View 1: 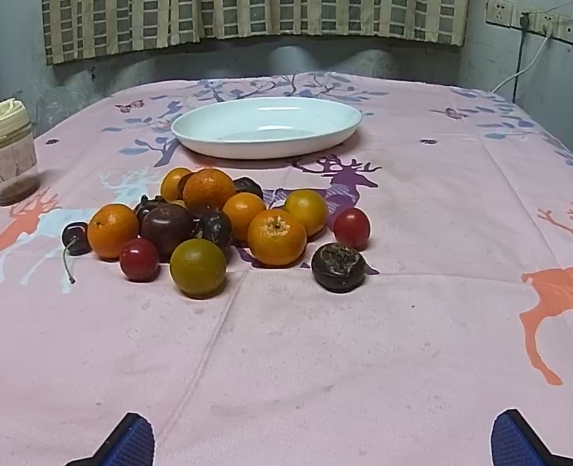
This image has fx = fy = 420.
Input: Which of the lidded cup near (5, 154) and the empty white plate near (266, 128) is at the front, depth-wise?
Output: lidded cup
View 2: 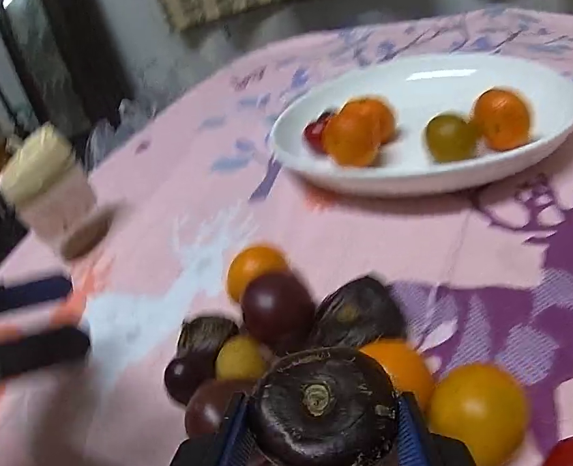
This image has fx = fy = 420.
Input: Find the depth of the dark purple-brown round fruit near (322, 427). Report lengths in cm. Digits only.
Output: 9.7
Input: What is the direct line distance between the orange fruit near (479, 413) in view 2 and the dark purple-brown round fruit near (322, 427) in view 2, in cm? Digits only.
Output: 5.5
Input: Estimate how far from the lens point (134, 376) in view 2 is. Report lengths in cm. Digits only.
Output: 22.5
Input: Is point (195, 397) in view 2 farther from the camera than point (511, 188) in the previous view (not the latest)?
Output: No
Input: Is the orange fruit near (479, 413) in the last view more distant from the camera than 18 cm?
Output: No
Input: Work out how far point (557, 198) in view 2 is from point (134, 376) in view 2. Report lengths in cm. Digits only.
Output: 27.4
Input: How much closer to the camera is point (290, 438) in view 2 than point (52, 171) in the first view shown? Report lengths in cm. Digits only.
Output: 42.6
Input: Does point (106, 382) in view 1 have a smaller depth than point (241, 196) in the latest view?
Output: Yes
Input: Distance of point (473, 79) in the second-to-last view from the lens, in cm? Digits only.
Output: 119.9
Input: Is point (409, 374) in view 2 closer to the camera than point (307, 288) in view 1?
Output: Yes
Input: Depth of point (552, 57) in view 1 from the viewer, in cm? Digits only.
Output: 109.3
